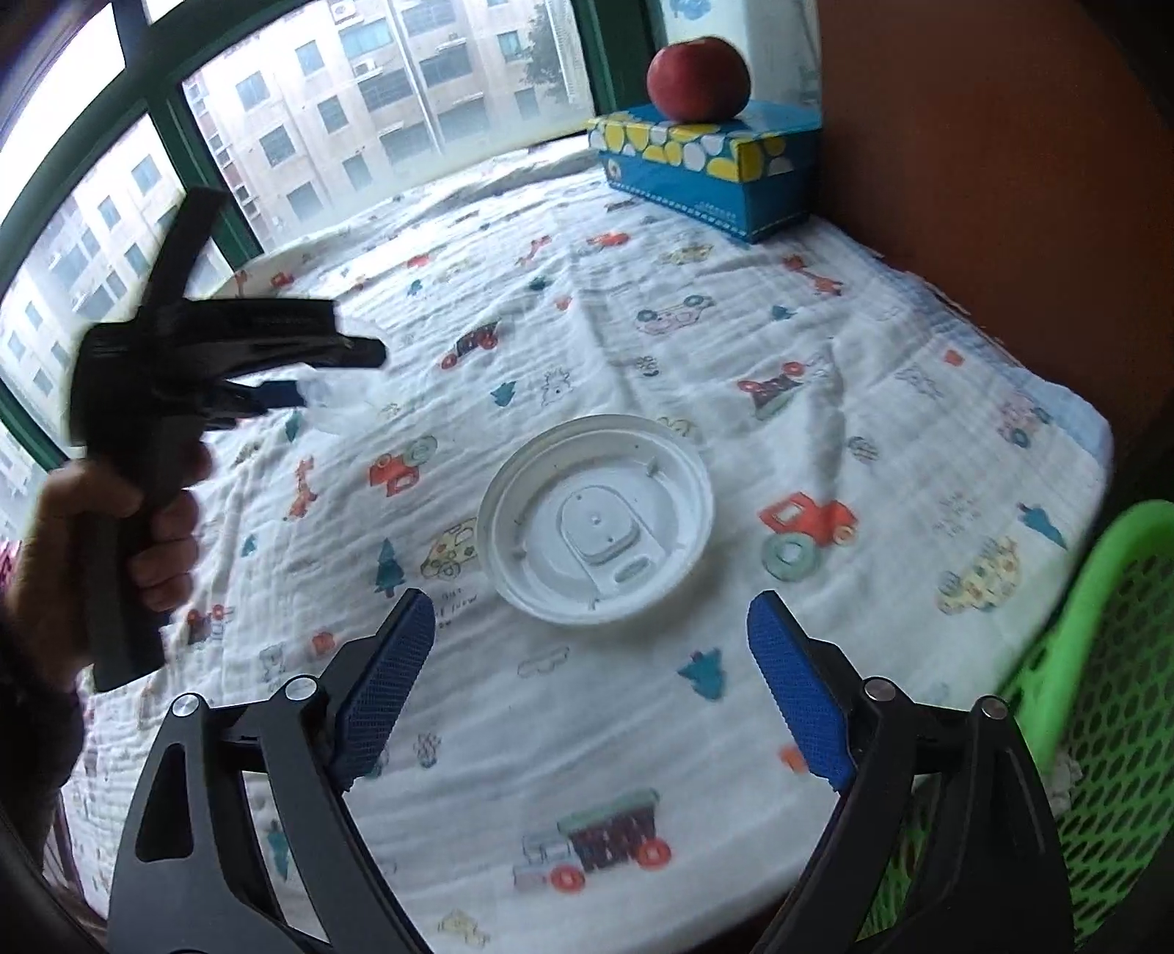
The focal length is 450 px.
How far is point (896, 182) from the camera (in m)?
0.20
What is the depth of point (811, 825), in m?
0.10
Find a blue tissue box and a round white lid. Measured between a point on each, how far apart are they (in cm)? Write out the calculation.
Blue tissue box: pixel (743, 177), depth ≈ 25.1 cm
Round white lid: pixel (596, 518), depth ≈ 18.9 cm
Gap across the image ≈ 24.6 cm
Depth gap = 25.1 - 18.9 = 6.2 cm
Total distance = sqrt(gap across the image^2 + depth gap^2) = sqrt(24.6^2 + 6.2^2) = 25.4 cm
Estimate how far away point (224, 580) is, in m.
0.22
